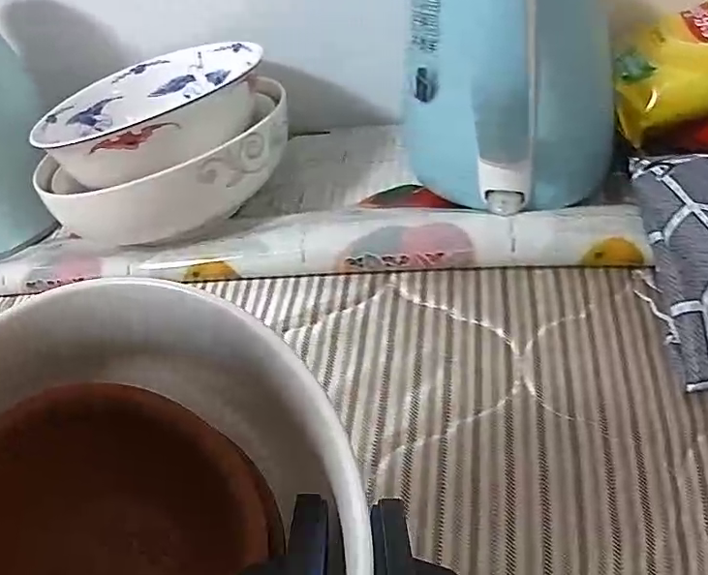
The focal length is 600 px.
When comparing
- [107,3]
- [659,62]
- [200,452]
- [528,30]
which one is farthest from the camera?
[107,3]

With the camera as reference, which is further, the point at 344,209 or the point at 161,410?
the point at 344,209

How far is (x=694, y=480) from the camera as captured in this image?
0.773ft

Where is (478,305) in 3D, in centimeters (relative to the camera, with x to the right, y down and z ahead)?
(7.1, 1.0, 33.6)

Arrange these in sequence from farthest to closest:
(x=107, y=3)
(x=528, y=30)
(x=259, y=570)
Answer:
(x=107, y=3) → (x=528, y=30) → (x=259, y=570)

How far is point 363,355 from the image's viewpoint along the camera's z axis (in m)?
0.323

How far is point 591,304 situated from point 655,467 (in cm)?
10.7

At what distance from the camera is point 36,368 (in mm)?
132

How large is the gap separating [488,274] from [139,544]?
279 millimetres

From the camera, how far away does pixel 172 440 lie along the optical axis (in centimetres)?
11.6

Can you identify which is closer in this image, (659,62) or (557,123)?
(557,123)

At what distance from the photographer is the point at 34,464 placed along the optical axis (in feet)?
0.366

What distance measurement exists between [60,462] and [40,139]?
34.0 cm

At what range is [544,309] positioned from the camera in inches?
12.82

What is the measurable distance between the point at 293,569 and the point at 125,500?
4.9cm

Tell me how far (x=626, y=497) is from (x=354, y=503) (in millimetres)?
199

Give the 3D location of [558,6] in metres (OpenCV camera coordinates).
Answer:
(0.113, -0.161, 0.296)

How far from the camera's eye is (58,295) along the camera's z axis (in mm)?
127

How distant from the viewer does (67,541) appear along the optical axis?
10.8 cm

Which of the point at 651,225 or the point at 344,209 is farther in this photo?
the point at 344,209

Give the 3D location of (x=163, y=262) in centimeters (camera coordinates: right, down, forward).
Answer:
(-12.5, -1.8, 37.9)

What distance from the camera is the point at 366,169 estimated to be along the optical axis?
45.6cm

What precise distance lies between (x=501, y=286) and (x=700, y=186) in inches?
5.18
